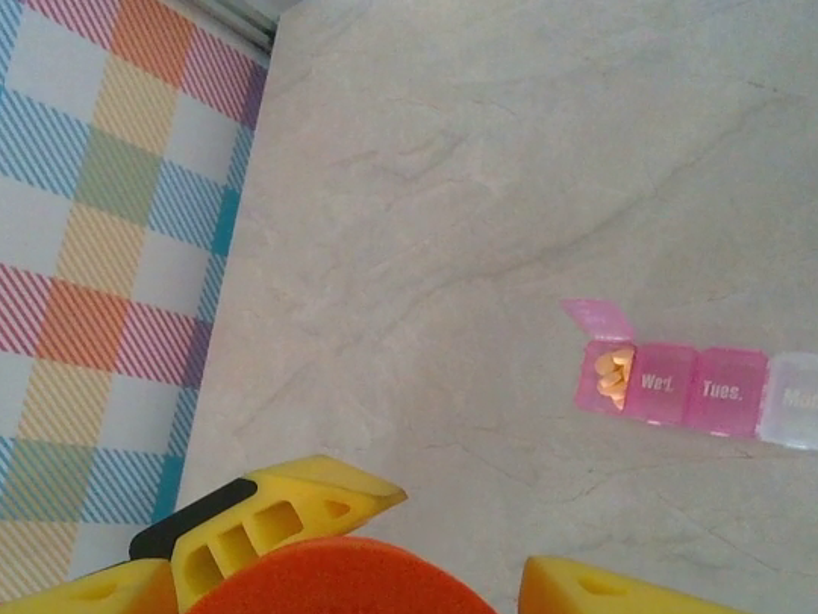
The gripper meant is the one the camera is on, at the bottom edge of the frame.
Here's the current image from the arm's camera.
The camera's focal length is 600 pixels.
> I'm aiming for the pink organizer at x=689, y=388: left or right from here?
right
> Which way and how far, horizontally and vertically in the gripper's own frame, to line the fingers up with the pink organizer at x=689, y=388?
right: 0.168 m, down: 0.063 m
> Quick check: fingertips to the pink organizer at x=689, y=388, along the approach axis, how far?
0.183 m
